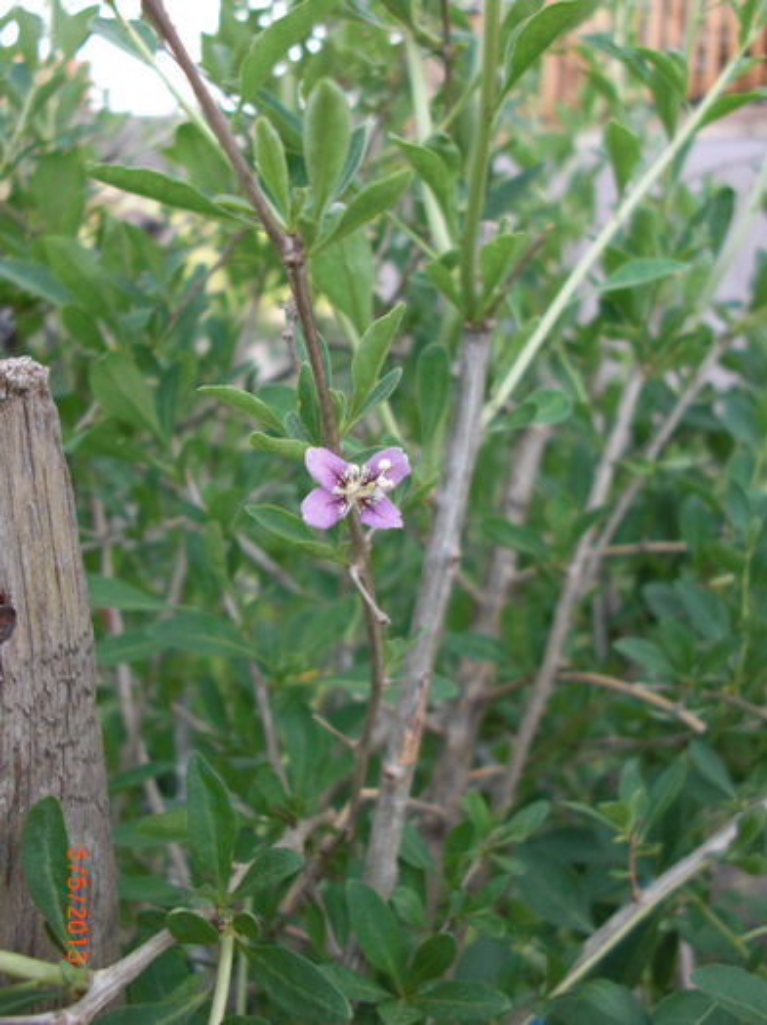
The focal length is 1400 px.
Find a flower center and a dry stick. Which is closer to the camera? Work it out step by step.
Flower center: pixel (363, 485), depth ≈ 21.7 cm
Dry stick: pixel (428, 614), depth ≈ 27.9 cm
Comparison: 21.7 < 27.9
Closer: flower center
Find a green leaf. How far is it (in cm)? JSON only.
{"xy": [47, 863], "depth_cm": 22.4}
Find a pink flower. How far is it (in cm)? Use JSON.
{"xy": [354, 489], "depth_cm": 21.5}
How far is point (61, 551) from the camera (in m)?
0.229
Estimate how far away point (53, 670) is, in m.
0.232
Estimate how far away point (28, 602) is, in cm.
22.6
